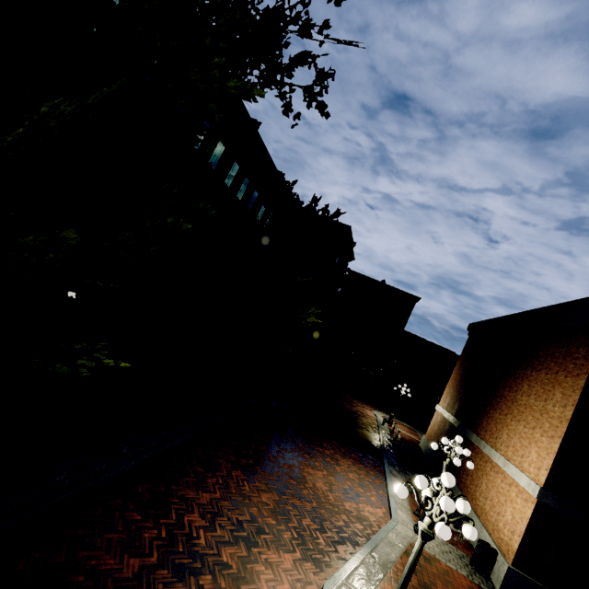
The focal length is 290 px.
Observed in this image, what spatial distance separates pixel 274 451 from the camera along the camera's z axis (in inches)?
462

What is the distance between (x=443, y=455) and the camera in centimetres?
1819

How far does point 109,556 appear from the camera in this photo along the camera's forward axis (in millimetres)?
5250

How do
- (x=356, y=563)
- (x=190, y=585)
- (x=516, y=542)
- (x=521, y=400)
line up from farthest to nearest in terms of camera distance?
1. (x=521, y=400)
2. (x=516, y=542)
3. (x=356, y=563)
4. (x=190, y=585)

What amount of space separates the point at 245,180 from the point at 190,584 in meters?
18.1

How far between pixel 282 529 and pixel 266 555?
108 cm

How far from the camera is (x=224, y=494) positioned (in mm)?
8078

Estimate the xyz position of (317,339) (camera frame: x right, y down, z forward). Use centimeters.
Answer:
(300, 571, 3769)

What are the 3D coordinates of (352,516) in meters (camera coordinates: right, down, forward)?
(1.96, 7.45, 9.87)

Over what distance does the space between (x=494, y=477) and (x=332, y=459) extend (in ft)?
21.9

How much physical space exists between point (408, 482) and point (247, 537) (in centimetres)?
420

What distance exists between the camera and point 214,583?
5.66m

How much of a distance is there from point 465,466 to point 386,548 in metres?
8.67

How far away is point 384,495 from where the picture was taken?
1238 centimetres

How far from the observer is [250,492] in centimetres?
866

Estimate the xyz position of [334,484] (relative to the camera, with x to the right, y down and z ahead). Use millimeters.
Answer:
(1546, 7340, 11375)

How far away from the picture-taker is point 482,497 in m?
12.4

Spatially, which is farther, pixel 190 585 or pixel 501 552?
pixel 501 552

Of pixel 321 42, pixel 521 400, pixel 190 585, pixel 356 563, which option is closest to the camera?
pixel 321 42

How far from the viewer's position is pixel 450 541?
11.0 m

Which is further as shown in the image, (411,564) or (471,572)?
(471,572)

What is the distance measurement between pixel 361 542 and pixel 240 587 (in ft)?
15.0
